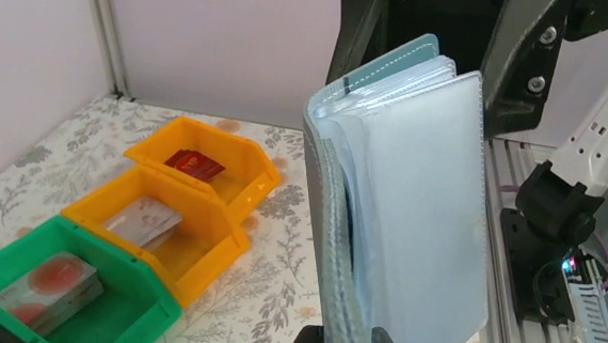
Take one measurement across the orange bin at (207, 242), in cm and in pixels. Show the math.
Physical size ≈ 18.4 cm
Edge pixels: (108, 183), (223, 270)
Size in the image = √((223 - 108)² + (270 - 183)²) = 144 px
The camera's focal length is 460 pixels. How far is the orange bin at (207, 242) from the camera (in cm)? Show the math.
Depth = focal length × physical size / size in the image = 460 × 18.4 / 144 = 58.8 cm
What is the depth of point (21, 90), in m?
0.70
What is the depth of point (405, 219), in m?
0.13
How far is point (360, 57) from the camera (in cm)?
18.2
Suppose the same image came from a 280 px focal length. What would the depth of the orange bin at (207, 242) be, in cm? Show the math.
Depth = focal length × physical size / size in the image = 280 × 18.4 / 144 = 35.8 cm
